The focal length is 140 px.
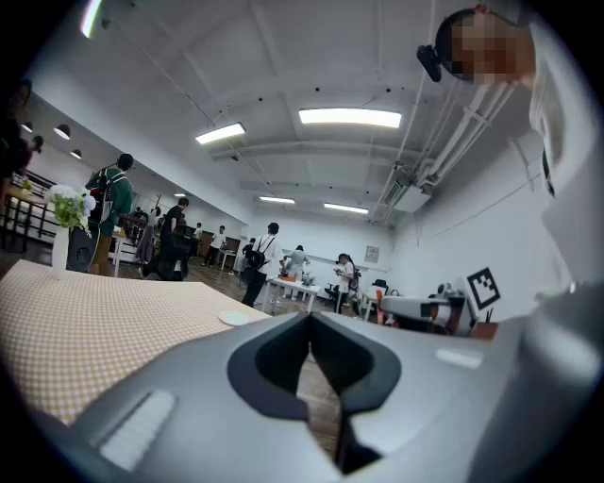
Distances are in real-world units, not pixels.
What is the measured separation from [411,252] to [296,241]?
11.959 feet

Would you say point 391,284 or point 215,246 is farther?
point 215,246

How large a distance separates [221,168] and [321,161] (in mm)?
3147

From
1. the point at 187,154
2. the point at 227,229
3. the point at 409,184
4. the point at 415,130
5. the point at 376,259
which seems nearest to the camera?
the point at 415,130

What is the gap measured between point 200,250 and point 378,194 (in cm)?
709.3

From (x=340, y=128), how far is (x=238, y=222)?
4.943 metres

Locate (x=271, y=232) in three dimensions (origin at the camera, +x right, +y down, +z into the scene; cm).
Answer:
(-56.1, -13.2, 235.3)

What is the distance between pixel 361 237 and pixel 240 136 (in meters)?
4.706

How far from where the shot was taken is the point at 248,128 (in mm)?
2546

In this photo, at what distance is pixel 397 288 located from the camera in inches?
129.65

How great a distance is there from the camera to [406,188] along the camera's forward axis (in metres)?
2.322

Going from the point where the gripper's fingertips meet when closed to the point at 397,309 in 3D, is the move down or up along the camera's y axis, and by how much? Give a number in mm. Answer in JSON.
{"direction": "down", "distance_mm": 48}

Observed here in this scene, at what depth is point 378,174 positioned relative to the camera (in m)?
2.965

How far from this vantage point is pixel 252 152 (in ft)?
10.268

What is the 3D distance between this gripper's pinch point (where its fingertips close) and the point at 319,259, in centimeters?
488.2

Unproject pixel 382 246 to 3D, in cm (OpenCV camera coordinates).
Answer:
(271.2, 22.1, 458.5)

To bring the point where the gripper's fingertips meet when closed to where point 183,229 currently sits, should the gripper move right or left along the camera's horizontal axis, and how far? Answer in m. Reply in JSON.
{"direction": "left", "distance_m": 1.724}

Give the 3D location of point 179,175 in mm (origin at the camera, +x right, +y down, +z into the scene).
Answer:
(-3110, -1610, 2687)

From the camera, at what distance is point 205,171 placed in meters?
3.349

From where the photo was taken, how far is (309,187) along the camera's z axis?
4.212m

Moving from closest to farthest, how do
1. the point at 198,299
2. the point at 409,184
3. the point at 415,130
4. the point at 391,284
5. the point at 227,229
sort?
the point at 198,299
the point at 415,130
the point at 409,184
the point at 391,284
the point at 227,229

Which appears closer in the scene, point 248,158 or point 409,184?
point 409,184

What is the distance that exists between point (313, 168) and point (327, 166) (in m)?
0.379

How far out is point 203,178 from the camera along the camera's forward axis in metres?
3.361

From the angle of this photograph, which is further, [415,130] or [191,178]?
[191,178]

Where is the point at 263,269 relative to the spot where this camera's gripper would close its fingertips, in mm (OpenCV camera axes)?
(-650, 403, 2050)

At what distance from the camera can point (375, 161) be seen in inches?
93.69
